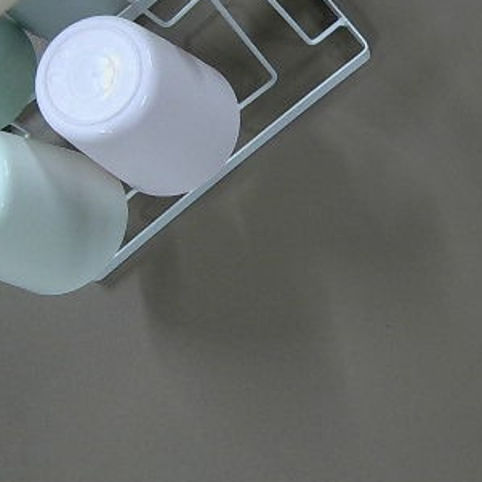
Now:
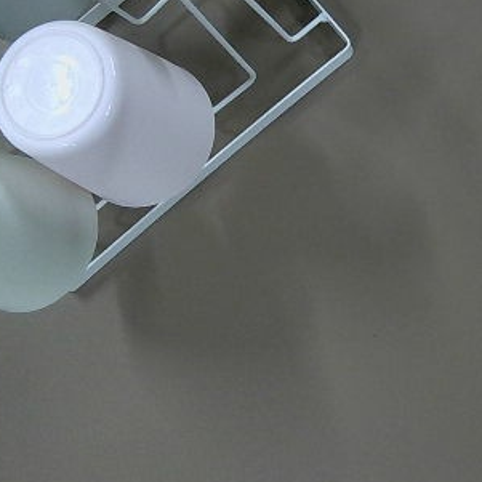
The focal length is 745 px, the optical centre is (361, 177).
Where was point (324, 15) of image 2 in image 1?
[343, 19]
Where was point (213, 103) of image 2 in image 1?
[238, 100]
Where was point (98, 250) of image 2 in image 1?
[125, 240]
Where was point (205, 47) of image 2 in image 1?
[229, 49]
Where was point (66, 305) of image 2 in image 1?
[92, 292]
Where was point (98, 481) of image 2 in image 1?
[119, 462]
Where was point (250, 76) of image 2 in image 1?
[272, 76]
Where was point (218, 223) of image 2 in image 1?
[239, 217]
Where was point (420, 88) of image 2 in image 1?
[434, 91]
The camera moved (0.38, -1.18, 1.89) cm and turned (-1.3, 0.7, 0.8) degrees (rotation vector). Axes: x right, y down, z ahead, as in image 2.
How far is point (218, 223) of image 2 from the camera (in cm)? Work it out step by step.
Same point in image 1: (239, 217)
Lens distortion: small
Without the rotation = (239, 217) rotated by (1.3, -0.7, -0.8) degrees = (230, 202)
Parallax in y = 202 - 223 = -21 px
Pixels from centre = 202 - 177 = 25 px
Depth = (focal length · move down - pixels from centre · move ahead) / parallax = (745 · (-1.18) - 25 · 1.89) / (-21) = (-879.1 - 47.25) / (-21) = -926.35 / (-21) = 44.1 cm
